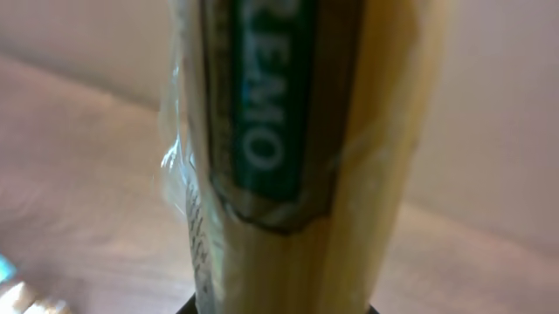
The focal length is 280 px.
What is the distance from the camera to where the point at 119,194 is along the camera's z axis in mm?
468

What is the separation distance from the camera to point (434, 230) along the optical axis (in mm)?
522

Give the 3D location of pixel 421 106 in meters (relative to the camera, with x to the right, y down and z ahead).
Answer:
(0.214, -0.072, 0.417)

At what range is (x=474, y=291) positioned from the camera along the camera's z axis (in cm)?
6.5

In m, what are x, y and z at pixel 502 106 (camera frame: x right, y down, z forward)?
(0.311, -0.067, 0.387)

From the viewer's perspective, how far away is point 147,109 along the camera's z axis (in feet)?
1.879

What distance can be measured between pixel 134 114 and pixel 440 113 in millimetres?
546

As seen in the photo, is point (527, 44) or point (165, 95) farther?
point (165, 95)

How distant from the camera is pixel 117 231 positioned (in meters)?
0.435

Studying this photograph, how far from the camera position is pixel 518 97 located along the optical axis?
0.372 metres

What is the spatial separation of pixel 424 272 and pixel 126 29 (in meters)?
0.553

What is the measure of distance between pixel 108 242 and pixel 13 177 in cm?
20.2

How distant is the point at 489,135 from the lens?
419 millimetres

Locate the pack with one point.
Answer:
[279,157]

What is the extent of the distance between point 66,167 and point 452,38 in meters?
0.617

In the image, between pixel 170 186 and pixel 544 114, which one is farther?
pixel 170 186

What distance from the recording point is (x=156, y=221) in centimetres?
45.3

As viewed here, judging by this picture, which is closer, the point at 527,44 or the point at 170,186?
the point at 527,44
